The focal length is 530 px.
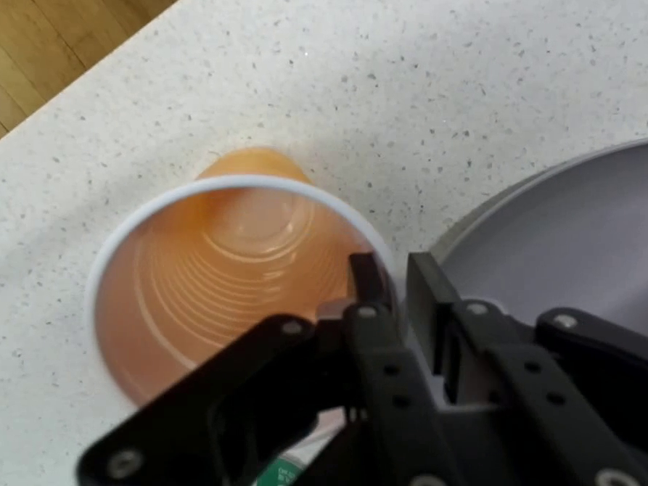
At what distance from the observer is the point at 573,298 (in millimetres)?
281

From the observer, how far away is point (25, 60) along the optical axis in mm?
1063

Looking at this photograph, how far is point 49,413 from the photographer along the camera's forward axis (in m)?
0.319

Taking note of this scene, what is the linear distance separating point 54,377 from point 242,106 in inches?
7.83

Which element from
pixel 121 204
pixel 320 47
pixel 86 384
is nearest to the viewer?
pixel 320 47

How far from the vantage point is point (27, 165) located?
256mm

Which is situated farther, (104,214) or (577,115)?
(104,214)

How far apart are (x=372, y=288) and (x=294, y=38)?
137 mm

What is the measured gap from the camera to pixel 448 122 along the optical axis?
9.74 inches

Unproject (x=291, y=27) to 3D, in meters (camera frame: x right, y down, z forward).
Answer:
(-0.014, -0.095, 0.230)

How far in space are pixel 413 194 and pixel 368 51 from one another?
71mm

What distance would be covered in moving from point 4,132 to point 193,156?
109.7 centimetres

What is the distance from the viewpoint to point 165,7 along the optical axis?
1.017 metres

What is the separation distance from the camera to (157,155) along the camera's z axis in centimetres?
25.4

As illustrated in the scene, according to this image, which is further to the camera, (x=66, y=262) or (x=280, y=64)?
(x=66, y=262)

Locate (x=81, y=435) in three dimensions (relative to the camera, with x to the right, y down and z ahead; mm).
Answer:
(-151, 120, 326)

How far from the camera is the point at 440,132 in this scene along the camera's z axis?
249 mm

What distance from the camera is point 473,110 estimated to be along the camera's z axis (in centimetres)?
24.5

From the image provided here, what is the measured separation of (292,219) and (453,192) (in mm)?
80

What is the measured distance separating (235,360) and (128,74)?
0.591 ft

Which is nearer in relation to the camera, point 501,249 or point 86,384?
point 501,249

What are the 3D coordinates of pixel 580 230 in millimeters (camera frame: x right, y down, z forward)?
(125, -6, 265)

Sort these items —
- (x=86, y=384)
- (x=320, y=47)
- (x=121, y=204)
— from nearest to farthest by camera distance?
(x=320, y=47), (x=121, y=204), (x=86, y=384)
